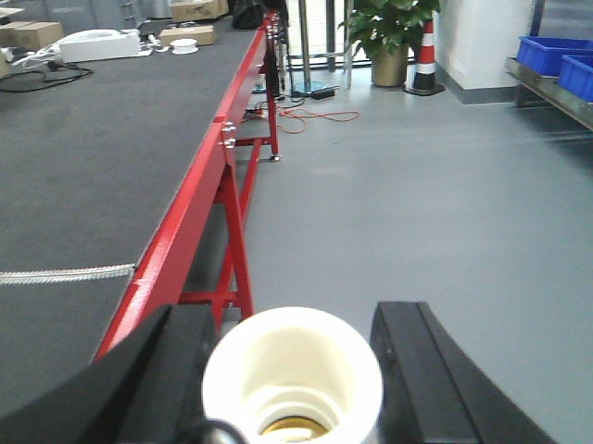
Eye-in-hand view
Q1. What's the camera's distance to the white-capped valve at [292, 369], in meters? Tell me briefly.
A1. Its depth is about 0.14 meters.

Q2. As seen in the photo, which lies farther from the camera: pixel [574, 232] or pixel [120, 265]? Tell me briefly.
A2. pixel [574, 232]

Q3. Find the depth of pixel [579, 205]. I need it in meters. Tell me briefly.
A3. 2.03 meters or so.

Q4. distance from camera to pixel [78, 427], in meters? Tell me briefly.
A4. Approximately 0.07 meters.

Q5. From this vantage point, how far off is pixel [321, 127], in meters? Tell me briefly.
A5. Roughly 3.02 meters from the viewpoint.

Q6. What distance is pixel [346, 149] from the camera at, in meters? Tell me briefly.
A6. 2.71 meters from the camera.

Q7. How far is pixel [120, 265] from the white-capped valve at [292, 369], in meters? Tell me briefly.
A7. Just about 0.60 meters.

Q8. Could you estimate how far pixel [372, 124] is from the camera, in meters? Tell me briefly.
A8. Roughly 2.99 meters from the viewpoint.

